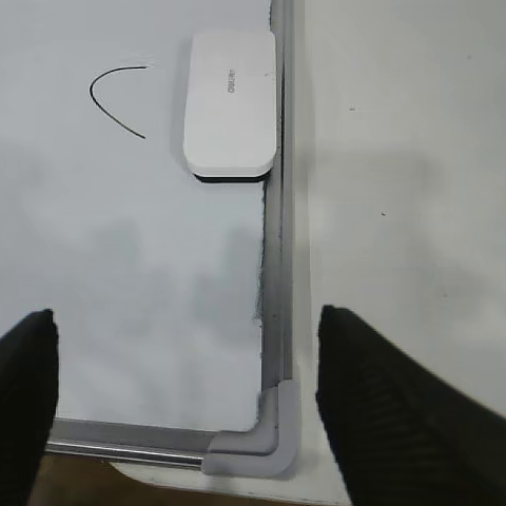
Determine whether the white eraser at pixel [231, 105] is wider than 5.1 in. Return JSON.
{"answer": false}
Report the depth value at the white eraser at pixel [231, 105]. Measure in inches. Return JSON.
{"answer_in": 13.6}
